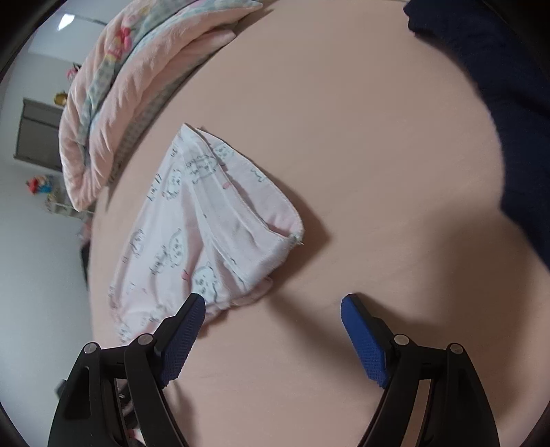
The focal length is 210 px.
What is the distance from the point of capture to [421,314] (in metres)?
0.085

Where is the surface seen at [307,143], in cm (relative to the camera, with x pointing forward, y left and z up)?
(15.0, -2.5, 7.2)

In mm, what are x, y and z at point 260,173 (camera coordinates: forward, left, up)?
(167, 12, 52)

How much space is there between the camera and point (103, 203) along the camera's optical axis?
817 mm

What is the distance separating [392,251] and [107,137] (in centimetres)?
71.8

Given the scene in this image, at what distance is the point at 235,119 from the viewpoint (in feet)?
0.712

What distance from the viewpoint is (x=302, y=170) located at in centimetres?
14.8

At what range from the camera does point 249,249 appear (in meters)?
0.136

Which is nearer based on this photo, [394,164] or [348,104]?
[394,164]

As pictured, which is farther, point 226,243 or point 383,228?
point 226,243

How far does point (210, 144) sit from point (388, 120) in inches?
7.62

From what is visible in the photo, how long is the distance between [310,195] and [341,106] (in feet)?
0.260

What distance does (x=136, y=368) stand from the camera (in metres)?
0.050

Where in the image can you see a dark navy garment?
[508, 102]

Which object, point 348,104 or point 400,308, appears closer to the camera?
point 400,308

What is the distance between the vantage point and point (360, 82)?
13.0 centimetres

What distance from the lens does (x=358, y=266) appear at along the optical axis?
11.2 centimetres

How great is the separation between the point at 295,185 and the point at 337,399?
0.484 ft
